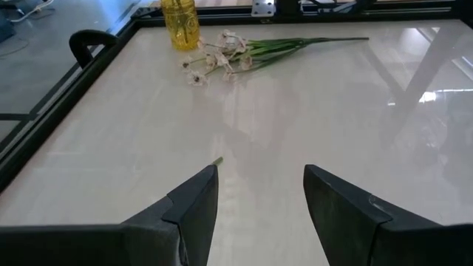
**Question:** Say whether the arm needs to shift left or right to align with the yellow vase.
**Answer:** left

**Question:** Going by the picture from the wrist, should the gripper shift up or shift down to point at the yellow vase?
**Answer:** up

